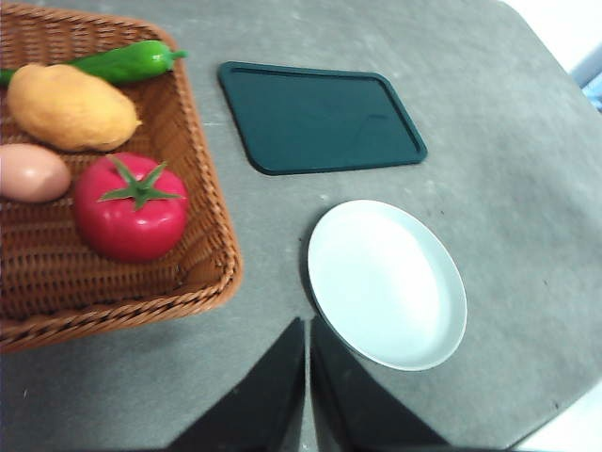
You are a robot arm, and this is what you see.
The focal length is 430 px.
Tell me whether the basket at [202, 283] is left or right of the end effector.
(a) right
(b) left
b
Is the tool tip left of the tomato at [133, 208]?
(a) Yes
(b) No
b
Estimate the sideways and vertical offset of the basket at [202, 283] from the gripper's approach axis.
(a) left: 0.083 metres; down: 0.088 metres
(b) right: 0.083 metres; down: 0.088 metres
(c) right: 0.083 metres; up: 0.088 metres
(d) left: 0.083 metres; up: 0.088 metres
a
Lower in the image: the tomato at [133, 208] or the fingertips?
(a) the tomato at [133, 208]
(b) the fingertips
b
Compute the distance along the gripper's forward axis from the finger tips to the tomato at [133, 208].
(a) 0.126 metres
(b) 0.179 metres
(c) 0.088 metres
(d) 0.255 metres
b
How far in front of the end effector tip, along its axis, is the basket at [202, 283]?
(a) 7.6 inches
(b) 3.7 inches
a
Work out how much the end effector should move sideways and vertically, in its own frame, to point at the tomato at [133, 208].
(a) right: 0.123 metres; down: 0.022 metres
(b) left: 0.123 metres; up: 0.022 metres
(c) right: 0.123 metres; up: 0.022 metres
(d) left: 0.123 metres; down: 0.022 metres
d
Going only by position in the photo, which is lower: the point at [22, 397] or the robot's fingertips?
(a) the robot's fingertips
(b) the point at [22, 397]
b
